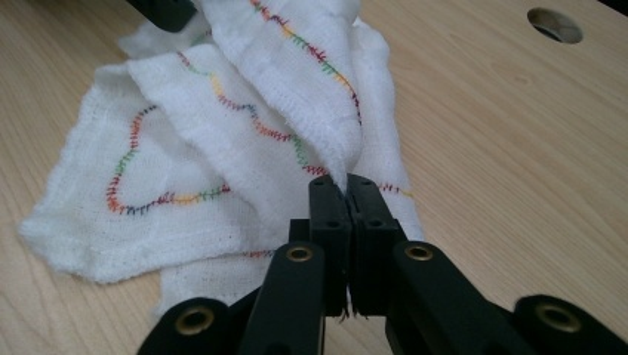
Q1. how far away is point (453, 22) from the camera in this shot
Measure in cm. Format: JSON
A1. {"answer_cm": 26}

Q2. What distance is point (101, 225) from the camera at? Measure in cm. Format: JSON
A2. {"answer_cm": 13}

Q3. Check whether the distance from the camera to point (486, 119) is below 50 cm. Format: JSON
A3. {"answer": true}

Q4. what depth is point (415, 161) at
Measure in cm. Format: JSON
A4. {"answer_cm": 18}

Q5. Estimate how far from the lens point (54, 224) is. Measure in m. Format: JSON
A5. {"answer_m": 0.13}

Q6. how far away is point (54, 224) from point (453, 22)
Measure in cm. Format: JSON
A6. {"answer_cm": 29}

